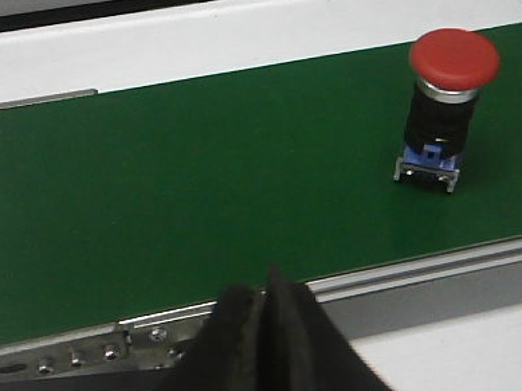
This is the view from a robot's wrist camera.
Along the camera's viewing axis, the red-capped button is 27.1 cm out.
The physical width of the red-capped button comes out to 3.5 cm.
